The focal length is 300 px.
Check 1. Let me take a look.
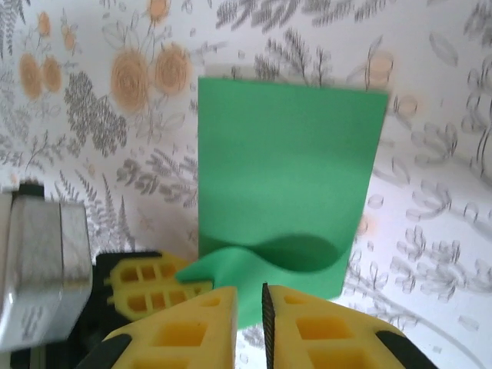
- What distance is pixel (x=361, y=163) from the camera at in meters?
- 0.134 m
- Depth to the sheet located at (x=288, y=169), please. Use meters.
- 0.154 m
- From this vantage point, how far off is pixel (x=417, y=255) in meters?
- 0.129 m
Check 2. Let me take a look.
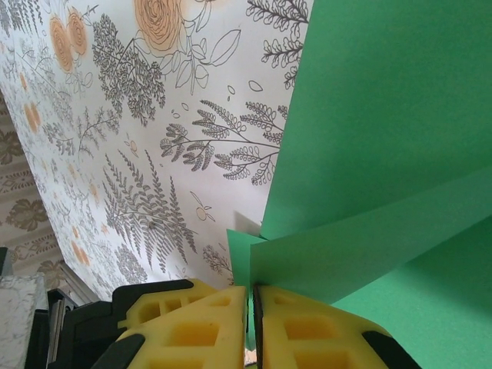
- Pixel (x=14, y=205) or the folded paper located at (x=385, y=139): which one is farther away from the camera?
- pixel (x=14, y=205)
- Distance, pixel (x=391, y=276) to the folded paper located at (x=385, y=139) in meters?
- 0.046 m
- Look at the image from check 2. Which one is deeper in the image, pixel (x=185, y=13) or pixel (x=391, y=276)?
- pixel (x=185, y=13)
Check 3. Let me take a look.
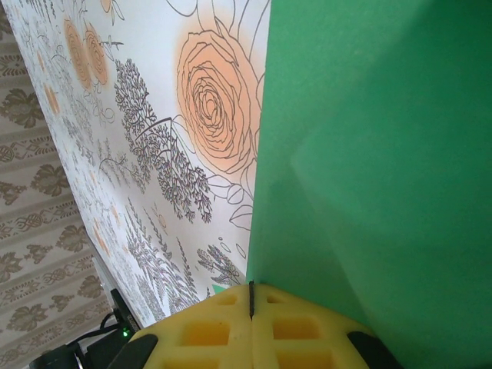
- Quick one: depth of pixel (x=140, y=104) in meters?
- 0.126 m
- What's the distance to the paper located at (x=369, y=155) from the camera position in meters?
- 0.051 m
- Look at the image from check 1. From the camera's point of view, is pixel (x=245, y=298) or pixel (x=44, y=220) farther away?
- pixel (x=245, y=298)
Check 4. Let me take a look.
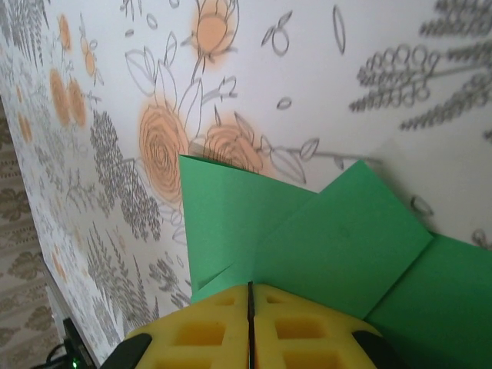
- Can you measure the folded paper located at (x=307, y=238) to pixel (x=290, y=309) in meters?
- 0.018 m
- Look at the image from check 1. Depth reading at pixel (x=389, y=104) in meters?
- 0.123 m
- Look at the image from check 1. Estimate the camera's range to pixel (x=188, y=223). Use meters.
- 0.204 m
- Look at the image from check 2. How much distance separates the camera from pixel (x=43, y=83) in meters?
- 0.304 m
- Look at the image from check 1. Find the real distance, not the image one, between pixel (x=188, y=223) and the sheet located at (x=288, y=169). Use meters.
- 0.086 m
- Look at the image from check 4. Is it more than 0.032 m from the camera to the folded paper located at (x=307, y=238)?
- yes
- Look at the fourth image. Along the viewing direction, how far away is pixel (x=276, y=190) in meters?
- 0.076 m
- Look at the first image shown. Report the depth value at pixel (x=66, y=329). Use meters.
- 0.127 m
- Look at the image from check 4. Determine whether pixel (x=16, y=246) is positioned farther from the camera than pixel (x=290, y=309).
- yes
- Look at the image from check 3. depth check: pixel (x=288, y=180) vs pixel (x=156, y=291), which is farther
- pixel (x=156, y=291)
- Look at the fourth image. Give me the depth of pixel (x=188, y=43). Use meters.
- 0.091 m
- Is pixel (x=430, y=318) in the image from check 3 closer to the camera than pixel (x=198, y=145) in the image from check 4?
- yes
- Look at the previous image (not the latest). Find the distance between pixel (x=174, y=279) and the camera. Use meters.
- 0.179 m
